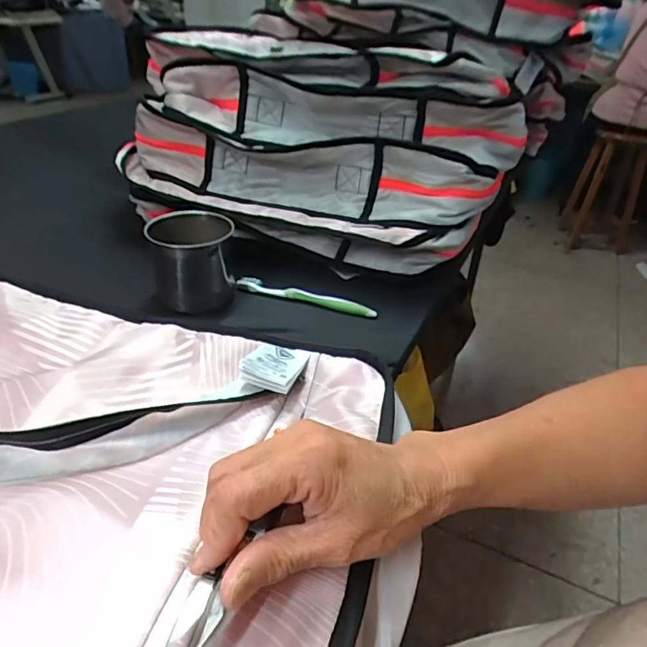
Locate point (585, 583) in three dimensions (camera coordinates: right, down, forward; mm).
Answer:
(587, 581, 1139)

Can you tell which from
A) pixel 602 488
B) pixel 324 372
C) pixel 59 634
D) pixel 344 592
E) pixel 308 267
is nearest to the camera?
pixel 59 634

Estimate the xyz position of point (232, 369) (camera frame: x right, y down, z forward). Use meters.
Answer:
(-0.075, 0.038, 0.418)

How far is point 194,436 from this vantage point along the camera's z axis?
0.358 m

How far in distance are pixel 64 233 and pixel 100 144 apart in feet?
0.796

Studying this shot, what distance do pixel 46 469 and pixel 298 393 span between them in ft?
0.596

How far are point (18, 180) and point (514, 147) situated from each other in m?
0.970

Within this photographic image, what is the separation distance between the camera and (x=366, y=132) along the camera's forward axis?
2.348 feet

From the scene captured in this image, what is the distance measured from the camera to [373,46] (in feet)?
2.169

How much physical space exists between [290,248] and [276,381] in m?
0.361

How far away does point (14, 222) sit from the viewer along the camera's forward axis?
1011mm

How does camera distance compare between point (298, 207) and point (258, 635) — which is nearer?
point (258, 635)

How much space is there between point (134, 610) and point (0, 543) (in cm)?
9.7

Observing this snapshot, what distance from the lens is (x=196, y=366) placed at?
41.8 cm

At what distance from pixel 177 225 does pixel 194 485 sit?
0.401m

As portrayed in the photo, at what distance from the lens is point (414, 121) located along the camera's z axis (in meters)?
0.679

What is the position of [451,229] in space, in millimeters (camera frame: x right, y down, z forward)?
(163, -120, 648)

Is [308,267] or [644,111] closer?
[308,267]

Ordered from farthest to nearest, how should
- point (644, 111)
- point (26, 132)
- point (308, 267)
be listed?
point (644, 111), point (26, 132), point (308, 267)

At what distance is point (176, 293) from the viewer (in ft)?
1.957

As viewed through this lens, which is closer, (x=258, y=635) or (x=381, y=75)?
(x=258, y=635)

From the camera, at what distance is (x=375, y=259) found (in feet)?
2.155

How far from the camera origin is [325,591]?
0.836 ft
